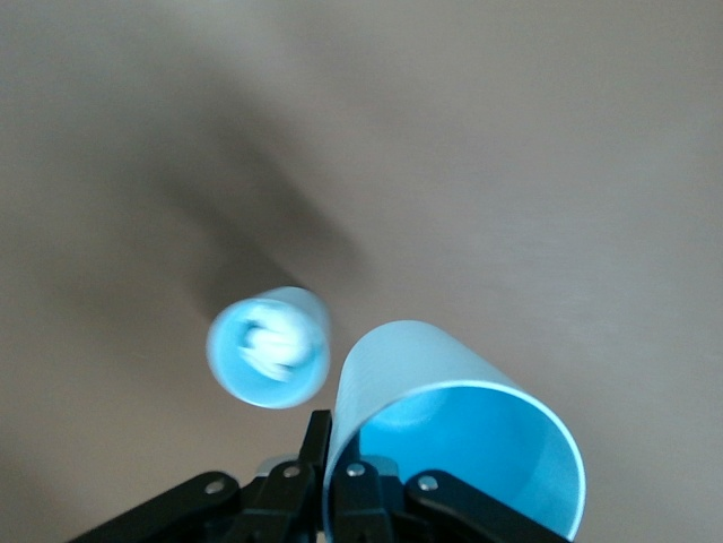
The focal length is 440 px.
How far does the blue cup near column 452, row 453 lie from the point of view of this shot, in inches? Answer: ~7.2 inches
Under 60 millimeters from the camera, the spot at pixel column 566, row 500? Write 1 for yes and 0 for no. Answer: 0
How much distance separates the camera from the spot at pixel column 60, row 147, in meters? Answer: ~0.347 meters
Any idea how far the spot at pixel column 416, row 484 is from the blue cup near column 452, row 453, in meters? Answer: ~0.081 meters
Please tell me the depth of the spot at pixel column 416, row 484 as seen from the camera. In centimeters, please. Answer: ~10.9 centimeters
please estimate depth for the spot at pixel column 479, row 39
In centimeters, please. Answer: ~31.5 centimeters
